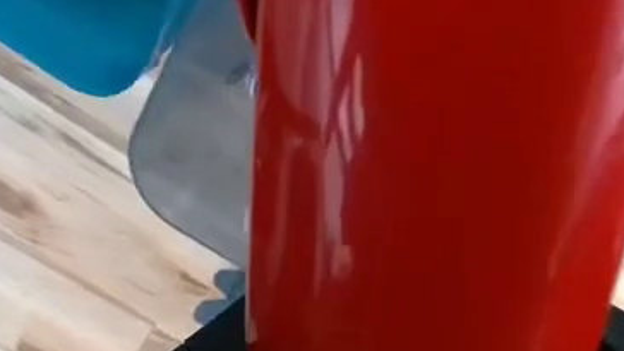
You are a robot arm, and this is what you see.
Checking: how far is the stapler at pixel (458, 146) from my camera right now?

5.1 centimeters

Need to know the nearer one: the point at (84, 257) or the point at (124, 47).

the point at (124, 47)

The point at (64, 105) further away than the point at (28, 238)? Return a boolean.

false

